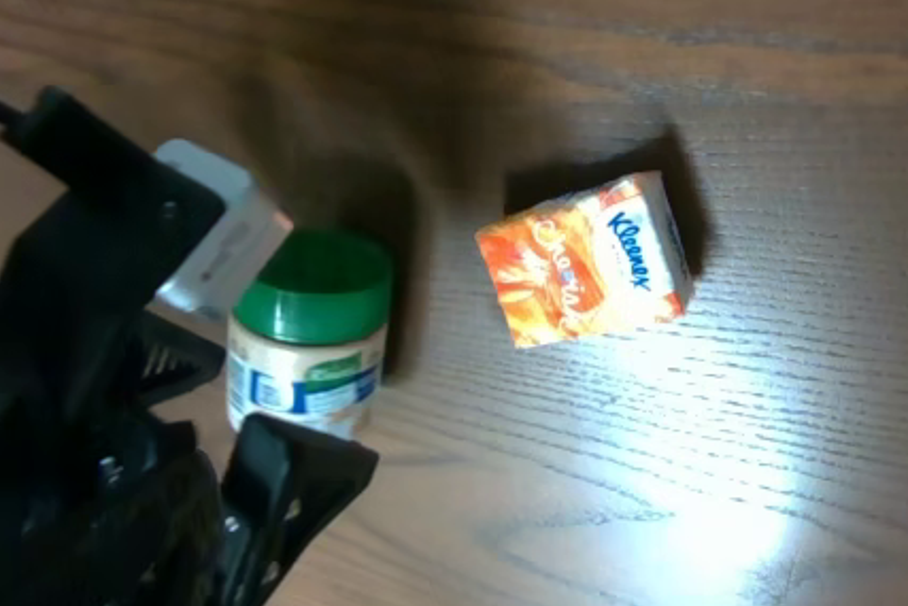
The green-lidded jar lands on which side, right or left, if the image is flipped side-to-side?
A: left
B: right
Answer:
B
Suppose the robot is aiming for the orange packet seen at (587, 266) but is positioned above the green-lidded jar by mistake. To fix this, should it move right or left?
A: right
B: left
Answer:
A
